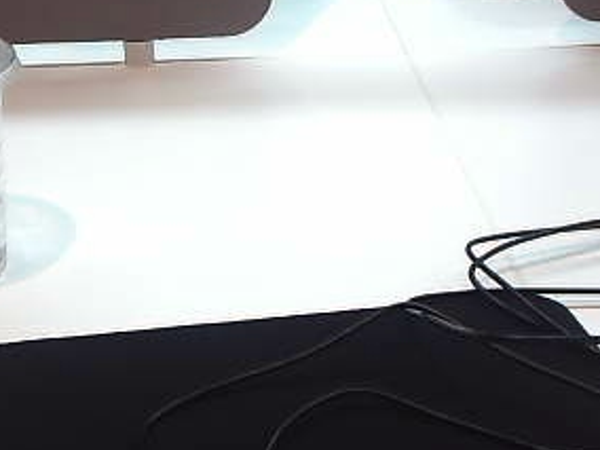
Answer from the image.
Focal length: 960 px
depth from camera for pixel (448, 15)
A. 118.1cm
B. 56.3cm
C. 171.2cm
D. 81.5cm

D. 81.5cm

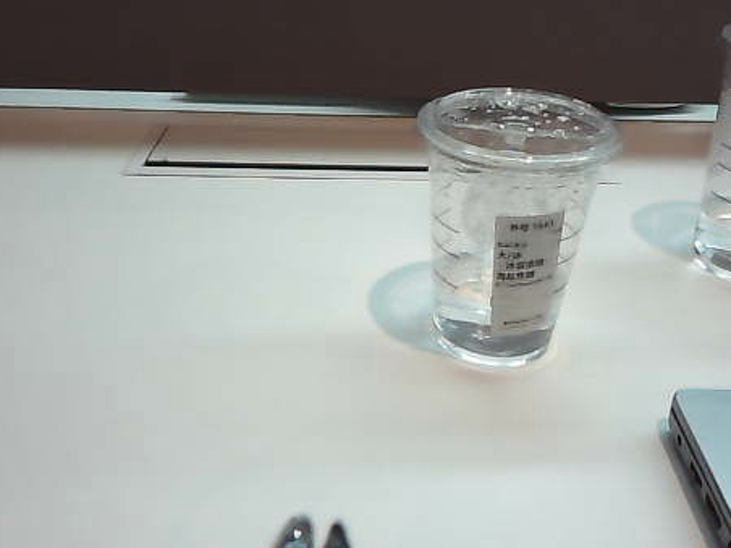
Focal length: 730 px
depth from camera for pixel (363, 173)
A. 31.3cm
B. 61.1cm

B. 61.1cm

